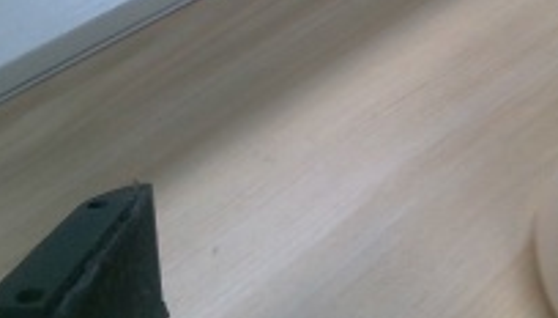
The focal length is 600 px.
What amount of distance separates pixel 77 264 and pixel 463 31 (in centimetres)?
16.8

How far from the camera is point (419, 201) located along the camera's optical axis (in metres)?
0.168

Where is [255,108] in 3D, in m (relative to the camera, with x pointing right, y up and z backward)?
(-0.007, 0.015, -0.182)

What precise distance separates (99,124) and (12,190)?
0.030m

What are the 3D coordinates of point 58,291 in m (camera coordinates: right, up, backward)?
(-0.025, -0.015, -0.069)

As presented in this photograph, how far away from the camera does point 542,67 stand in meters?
0.198

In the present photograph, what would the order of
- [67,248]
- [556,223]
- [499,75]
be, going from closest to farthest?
[67,248] → [556,223] → [499,75]

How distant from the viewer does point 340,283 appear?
15.3 cm

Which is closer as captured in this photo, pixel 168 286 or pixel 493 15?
pixel 168 286

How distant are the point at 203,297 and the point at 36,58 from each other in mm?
85

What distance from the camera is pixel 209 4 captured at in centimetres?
20.5

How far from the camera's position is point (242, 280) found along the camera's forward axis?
15.2cm

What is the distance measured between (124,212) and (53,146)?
0.091 m

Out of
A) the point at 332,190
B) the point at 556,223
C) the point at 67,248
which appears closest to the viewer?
the point at 67,248

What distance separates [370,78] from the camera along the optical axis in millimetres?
191

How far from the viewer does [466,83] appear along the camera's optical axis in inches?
7.58

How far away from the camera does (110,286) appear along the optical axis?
80 millimetres

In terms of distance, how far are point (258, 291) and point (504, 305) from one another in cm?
6.5

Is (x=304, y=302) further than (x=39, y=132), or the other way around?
(x=39, y=132)

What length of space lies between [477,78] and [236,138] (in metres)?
0.082

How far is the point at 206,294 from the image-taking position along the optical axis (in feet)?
0.492

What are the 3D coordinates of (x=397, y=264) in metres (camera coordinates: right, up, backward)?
(0.032, -0.028, -0.157)

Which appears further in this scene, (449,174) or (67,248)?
(449,174)
